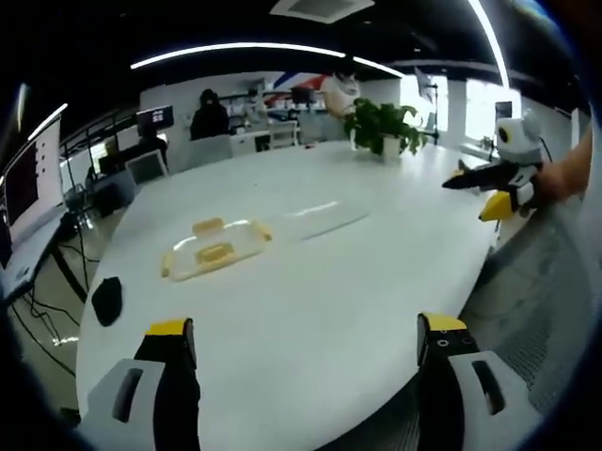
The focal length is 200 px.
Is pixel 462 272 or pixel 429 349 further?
pixel 462 272

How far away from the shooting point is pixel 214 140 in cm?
110.0

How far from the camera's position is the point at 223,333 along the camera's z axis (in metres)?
0.187

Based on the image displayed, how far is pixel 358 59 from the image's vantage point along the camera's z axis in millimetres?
3585

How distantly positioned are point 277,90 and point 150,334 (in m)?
5.540

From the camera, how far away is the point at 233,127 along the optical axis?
13.027 ft

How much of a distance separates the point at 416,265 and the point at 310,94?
4406mm

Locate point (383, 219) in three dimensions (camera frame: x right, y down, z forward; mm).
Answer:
(157, -14, 384)

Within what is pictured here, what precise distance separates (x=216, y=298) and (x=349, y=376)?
184mm

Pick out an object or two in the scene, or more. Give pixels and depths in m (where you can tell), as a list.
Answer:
- clear plastic food container (214,248)
- big white counter (310,310): 0.216 m
- flat clear sheet (324,218)
- green plant (381,125): 0.691 m

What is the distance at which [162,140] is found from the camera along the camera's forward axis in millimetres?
1636

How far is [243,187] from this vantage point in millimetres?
583

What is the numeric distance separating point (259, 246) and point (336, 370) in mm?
224

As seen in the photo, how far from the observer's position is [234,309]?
21.7 cm

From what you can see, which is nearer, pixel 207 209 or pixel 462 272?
pixel 462 272

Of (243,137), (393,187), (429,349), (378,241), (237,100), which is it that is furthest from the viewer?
(237,100)

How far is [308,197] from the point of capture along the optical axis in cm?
48.7

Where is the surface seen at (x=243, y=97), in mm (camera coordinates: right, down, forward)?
(-1481, -3039, 3835)
